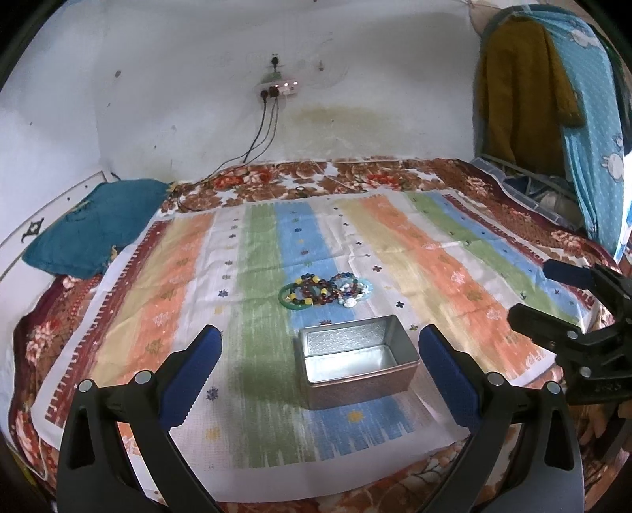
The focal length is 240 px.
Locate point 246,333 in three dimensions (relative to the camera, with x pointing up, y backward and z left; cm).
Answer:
(-11.9, -37.5, 12.1)

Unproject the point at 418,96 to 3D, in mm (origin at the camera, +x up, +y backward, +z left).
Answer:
(846, -961, -506)

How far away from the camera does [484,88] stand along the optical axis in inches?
32.92

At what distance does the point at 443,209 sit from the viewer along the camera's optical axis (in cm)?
82.3

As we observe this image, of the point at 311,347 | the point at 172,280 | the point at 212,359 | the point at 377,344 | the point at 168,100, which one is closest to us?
the point at 212,359

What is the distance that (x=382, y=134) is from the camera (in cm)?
106.0

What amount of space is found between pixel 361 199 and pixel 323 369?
69.2 centimetres

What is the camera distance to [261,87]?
0.837m

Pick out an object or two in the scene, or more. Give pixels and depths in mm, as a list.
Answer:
- empty tin [358,365]: 326 mm

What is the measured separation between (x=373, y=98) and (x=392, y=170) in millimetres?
370

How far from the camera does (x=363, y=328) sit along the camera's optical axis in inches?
13.01

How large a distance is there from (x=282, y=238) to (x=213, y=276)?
21.5cm

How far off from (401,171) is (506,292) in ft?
2.628

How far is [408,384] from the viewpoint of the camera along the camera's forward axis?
276 millimetres

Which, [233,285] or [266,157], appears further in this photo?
[266,157]

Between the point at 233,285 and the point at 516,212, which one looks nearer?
the point at 233,285

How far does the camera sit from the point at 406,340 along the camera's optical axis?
0.297 m

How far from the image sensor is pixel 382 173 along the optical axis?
3.379 feet
